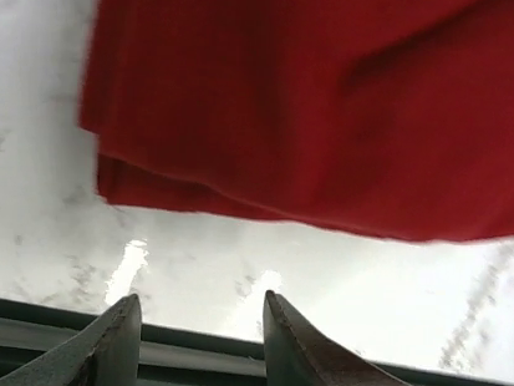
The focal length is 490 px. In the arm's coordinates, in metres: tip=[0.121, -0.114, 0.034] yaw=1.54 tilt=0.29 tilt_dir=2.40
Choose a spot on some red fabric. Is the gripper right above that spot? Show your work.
Red fabric: at (400, 92)
Going straight down, the gripper lands at: (184, 256)
Error right in the image ≈ 0.050 m
Error up in the image ≈ 0.064 m
Image right, in the arm's axes = (cos(yaw), sin(yaw)) = (cos(1.54), sin(1.54)) = (0.031, 1.000)
Image up, in the arm's axes = (-sin(yaw), cos(yaw)) = (-1.000, 0.031)
Move = error right × image right + error up × image up = 0.050 × (0.031, 1.000) + 0.064 × (-1.000, 0.031) = (-0.062, 0.052) m
Goal = tip + move = (0.121, -0.114) + (-0.062, 0.052) = (0.059, -0.062) m
Distance to move = √((-0.062)² + 0.052²) = 0.081 m
Lined up (within 0.02 m)? 0.081 ≥ 0.02, so no
